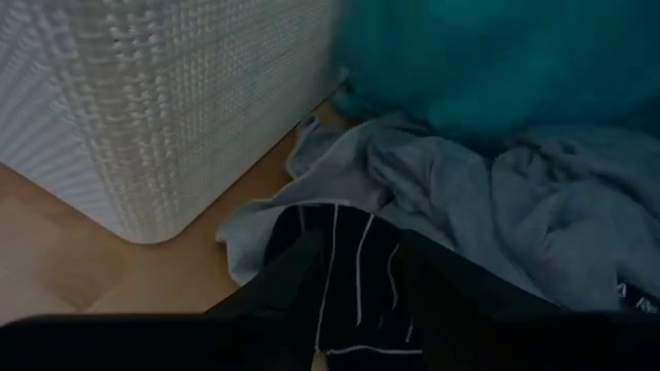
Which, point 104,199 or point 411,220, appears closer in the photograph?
point 104,199

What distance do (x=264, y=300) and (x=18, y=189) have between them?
214mm

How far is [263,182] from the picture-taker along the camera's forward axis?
0.242 m

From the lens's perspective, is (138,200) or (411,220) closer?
(138,200)

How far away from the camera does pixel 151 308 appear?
170 millimetres

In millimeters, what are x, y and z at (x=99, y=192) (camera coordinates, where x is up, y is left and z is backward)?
(-1, 105, -148)

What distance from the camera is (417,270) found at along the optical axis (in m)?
0.088

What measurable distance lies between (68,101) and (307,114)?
0.680 ft

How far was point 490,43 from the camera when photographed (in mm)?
208

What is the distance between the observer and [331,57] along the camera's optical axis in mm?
272

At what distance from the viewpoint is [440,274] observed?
7.5cm

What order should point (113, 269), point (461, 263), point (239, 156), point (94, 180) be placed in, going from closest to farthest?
point (461, 263)
point (94, 180)
point (113, 269)
point (239, 156)

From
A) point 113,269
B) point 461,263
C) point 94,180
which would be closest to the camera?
point 461,263

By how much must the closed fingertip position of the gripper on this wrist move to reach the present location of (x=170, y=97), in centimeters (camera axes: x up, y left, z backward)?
(5.2, 6.9, -1.1)

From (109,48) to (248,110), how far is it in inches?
3.73

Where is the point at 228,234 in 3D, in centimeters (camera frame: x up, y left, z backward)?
(-2.6, 5.9, -18.8)

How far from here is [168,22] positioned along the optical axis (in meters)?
0.100

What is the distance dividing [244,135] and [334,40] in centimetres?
11.0

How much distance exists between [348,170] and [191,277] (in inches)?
4.59

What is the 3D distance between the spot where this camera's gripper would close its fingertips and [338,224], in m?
0.080

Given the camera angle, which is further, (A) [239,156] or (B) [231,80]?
(A) [239,156]

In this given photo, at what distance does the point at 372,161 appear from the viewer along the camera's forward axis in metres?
0.226

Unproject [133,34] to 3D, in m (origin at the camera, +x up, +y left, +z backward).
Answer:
(0.044, 0.056, -0.094)

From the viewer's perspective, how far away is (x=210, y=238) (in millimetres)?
204

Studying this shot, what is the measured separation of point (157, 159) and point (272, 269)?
0.296ft

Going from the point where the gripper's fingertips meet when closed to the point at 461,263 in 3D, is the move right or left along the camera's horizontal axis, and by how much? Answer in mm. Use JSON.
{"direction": "right", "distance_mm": 21}

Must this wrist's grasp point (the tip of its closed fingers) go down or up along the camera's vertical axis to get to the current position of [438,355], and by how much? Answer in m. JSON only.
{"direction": "down", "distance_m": 0.020}
